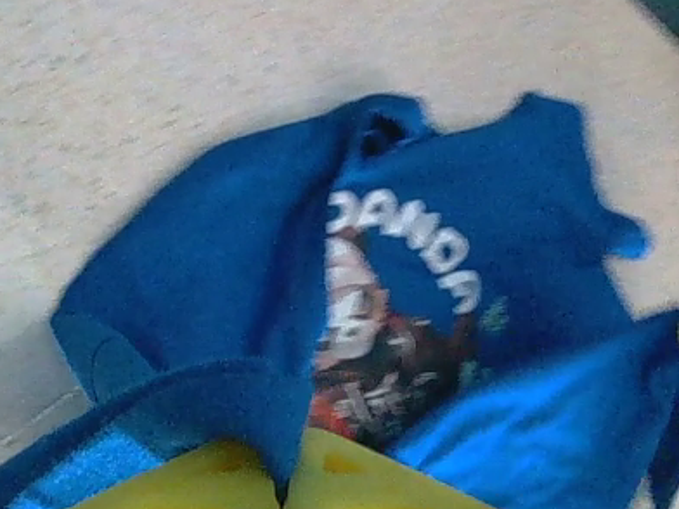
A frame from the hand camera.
Looking at this photo, what's the depth of the point at (77, 49)? In centimeters, please. Leave out the unit.
=> 31.8
How much deeper does the point at (501, 208) sit in the image than the point at (11, 40)? In centimeters, please. Leave out the unit.
=> 20.0
From the camera's point of view, which is nearer: the point at (187, 182) or the point at (638, 470)?
=> point at (187, 182)
Based on this photo, what's the distance between the point at (638, 470) and the point at (11, 40)? In centimeters, please. Leave out the unit.
=> 44.9
Could you estimate how far the point at (120, 210) is from the camera? In centimeters, please. Leave out the unit.
=> 32.3
distance from camera to the point at (326, 193)? In centimeters, please. Leave out the unit.
=> 37.6
